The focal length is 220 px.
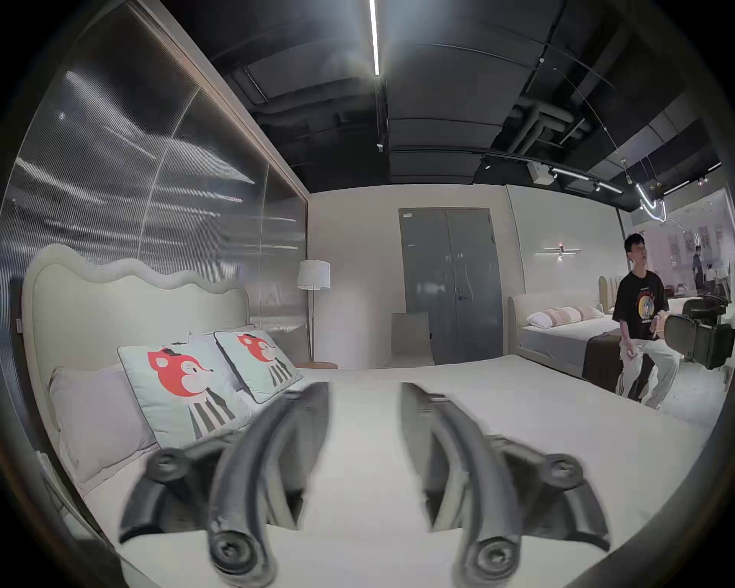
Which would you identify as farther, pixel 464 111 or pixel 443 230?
pixel 443 230

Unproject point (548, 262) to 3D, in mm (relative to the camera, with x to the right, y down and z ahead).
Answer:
(2925, -503, 2706)

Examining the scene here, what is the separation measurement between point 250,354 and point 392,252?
2.418 m

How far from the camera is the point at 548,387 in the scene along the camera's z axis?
680 mm

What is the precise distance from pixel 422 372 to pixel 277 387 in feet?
2.686

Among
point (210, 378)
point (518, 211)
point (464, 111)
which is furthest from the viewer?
point (518, 211)

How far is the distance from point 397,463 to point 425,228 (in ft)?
9.775

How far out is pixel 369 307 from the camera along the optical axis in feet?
9.775

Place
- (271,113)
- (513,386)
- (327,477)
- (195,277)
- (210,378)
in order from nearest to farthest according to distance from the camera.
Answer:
(327,477)
(210,378)
(513,386)
(195,277)
(271,113)

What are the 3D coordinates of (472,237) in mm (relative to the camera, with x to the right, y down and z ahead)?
(1532, -822, 2899)

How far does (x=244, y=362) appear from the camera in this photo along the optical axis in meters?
0.892

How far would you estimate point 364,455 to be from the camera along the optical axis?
488mm

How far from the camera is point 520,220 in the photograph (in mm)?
2802

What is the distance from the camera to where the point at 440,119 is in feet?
5.597

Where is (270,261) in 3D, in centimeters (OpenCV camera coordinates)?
(-99.4, -32.6, 206.9)

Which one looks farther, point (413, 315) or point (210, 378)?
point (413, 315)

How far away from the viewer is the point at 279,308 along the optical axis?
7.173ft

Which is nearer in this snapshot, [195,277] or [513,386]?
[513,386]

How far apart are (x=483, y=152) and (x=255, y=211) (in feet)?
8.934

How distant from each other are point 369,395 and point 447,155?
111.99 inches

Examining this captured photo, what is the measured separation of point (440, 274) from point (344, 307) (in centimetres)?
141.4

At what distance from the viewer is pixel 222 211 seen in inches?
51.66

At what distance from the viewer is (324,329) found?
9.882ft
